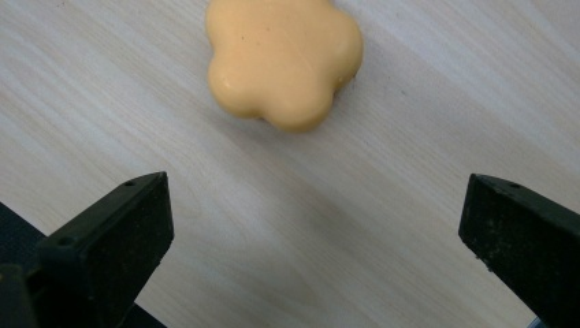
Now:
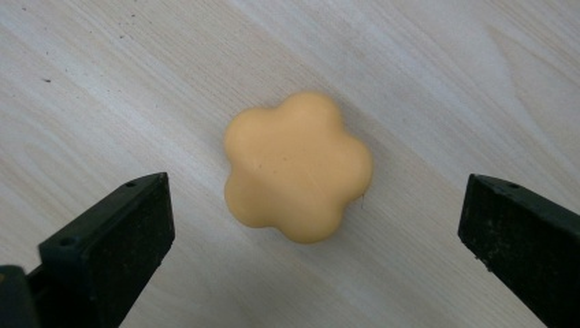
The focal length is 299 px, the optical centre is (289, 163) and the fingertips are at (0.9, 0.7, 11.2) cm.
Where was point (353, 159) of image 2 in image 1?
[339, 29]
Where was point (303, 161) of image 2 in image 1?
[287, 31]
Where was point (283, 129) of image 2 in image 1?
out of view
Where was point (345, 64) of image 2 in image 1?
out of view
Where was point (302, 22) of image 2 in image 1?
out of view
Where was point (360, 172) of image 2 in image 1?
[348, 45]
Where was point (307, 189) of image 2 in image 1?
[292, 61]
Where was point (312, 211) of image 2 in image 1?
[299, 85]
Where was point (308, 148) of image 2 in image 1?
[292, 17]
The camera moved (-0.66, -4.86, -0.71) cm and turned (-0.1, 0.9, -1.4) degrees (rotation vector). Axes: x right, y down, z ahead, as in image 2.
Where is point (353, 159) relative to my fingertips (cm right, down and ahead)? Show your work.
Same point in image 1: (339, 29)
Lens distortion: small
Without the rotation = (339, 29) rotated by (0.1, -0.9, 1.4) degrees = (337, 30)
Shift in y = 30 - 159 = -129 px
Pixels from centre = 30 - 163 = -133 px
Depth = (focal length × move down - pixels from centre × move ahead) / shift = (299 × (-4.86) - (-133) × (-0.71)) / (-129) = (-1453.14 - 94.43) / (-129) = -1547.57 / (-129) = 12.0 cm
Right of the camera = (x - centre x) × depth / focal length = (353 - 289) × 12.0 / 299 = 2.6 cm
Down from the camera = (y - centre y) × depth / focal length = (159 - 163) × 12.0 / 299 = -0.2 cm
Offset = (right, down, depth) - fingertips = (2.6, -0.2, 12.0) - (0.9, 0.7, 11.2) = (1.7, -0.9, 0.8) cm
Between the fingers? maybe
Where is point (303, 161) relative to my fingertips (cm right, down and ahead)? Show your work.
Same point in image 1: (287, 31)
Lens distortion: small
Without the rotation = (287, 31) rotated by (0.1, -0.9, 1.4) degrees = (286, 30)
Shift in y = 30 - 161 = -131 px
Pixels from centre = 30 - 163 = -133 px
Depth = (focal length × move down - pixels from centre × move ahead) / shift = (299 × (-4.86) - (-133) × (-0.71)) / (-131) = (-1453.14 - 94.43) / (-131) = -1547.57 / (-131) = 11.8 cm
Right of the camera = (x - centre x) × depth / focal length = (303 - 289) × 11.8 / 299 = 0.6 cm
Down from the camera = (y - centre y) × depth / focal length = (161 - 163) × 11.8 / 299 = -0.1 cm
Offset = (right, down, depth) - fingertips = (0.6, -0.1, 11.8) - (0.9, 0.7, 11.2) = (-0.3, -0.8, 0.6) cm
Between the fingers? maybe
